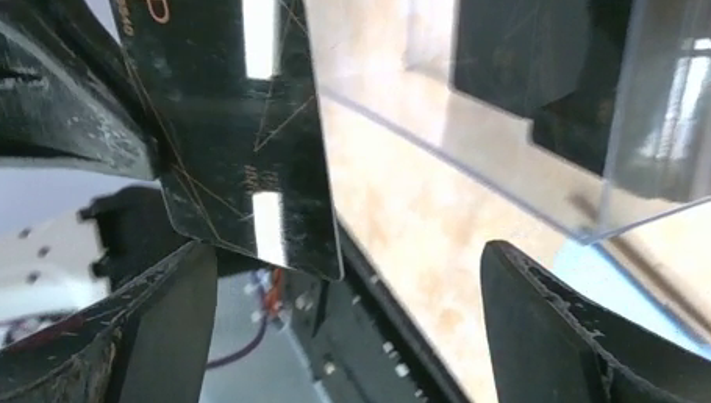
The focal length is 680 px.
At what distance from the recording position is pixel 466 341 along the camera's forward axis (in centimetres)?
36.9

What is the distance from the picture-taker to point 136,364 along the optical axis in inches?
3.75

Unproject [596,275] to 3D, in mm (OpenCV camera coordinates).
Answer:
(97, 30, 273)

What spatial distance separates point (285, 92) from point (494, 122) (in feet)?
0.63

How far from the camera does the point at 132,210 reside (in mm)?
514

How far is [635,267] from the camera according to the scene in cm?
25.6

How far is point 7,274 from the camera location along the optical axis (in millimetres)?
469

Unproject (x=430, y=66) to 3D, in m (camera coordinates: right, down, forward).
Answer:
(0.039, -0.071, 0.350)

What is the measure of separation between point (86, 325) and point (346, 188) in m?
0.37

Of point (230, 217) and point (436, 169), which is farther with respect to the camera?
point (436, 169)

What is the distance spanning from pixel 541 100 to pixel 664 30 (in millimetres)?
69

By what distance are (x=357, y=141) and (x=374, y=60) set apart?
6.0cm

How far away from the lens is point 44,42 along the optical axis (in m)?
0.16

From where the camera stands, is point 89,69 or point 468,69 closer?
point 89,69

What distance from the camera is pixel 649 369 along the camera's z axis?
0.08 m

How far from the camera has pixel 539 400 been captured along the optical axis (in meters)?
0.10

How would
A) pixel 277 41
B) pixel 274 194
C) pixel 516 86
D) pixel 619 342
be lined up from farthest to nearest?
pixel 516 86 > pixel 274 194 > pixel 277 41 > pixel 619 342

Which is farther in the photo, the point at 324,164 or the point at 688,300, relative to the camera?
the point at 688,300

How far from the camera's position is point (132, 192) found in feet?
1.71

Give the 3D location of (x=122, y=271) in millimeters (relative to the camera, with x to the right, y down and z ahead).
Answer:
(-168, 50, 493)

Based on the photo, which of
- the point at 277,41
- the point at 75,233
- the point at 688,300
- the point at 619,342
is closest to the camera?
the point at 619,342

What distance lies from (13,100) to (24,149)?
13mm

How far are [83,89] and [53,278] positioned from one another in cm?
35.7
